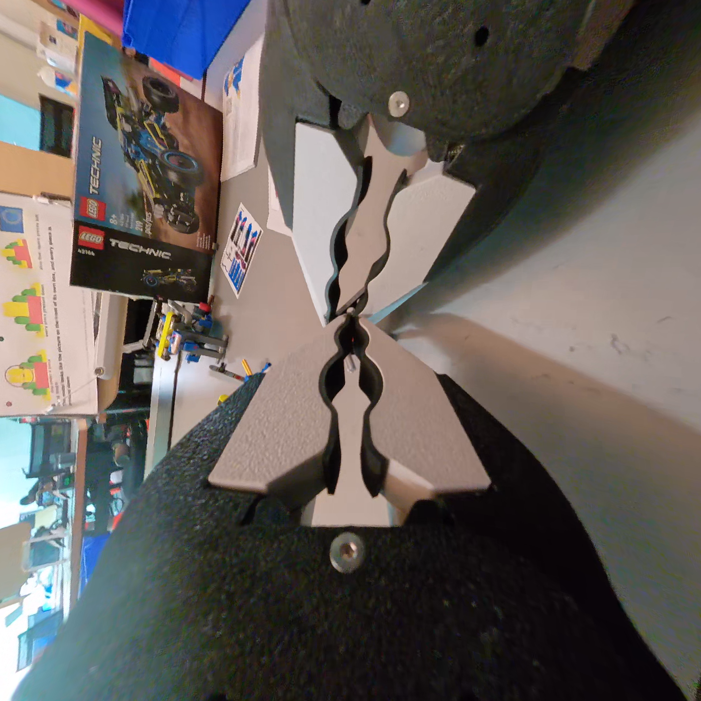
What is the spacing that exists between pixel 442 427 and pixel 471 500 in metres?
0.020

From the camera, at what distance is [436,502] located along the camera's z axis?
0.203ft

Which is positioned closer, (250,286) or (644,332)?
(644,332)

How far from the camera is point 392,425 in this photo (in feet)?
0.257

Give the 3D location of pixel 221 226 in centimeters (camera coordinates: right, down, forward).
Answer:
(-17.3, -16.6, 39.4)

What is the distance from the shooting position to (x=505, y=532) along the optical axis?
56 millimetres

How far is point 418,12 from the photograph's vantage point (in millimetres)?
71

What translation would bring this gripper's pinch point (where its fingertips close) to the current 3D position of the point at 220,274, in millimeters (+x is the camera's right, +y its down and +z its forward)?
(-170, -86, 233)

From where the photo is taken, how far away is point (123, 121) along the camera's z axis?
1.058ft

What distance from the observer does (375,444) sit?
0.241ft

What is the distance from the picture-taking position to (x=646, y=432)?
0.101 metres

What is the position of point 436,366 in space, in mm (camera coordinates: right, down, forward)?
(46, 9, 159)

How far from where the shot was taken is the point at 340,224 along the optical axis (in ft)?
0.396

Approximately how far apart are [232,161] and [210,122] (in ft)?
0.228

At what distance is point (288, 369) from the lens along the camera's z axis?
3.89 inches

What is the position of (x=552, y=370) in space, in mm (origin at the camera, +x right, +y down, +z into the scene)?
(83, 8, 121)

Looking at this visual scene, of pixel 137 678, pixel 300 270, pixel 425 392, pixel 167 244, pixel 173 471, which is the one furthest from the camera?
pixel 167 244

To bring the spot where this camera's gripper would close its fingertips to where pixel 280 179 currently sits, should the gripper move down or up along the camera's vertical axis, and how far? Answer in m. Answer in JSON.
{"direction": "up", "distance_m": 0.052}

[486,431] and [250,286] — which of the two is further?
[250,286]

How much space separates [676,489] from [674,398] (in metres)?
0.029

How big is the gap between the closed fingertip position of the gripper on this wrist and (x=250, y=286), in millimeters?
209

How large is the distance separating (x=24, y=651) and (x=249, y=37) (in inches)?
196.19

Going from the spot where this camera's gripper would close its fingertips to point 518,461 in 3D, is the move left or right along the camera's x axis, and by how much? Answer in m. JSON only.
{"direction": "right", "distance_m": 0.040}

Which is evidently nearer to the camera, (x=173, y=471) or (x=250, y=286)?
(x=173, y=471)

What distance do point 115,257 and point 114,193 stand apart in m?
0.069

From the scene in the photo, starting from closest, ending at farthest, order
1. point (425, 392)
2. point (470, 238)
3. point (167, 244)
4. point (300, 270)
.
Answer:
point (425, 392), point (470, 238), point (300, 270), point (167, 244)

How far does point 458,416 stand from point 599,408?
69mm
